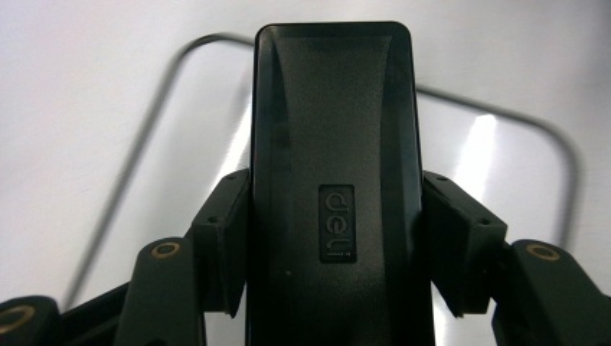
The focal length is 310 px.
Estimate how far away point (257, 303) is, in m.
0.08
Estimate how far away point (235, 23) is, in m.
0.14
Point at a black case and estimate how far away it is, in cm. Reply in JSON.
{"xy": [340, 284], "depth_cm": 7.6}
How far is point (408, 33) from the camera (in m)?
0.09
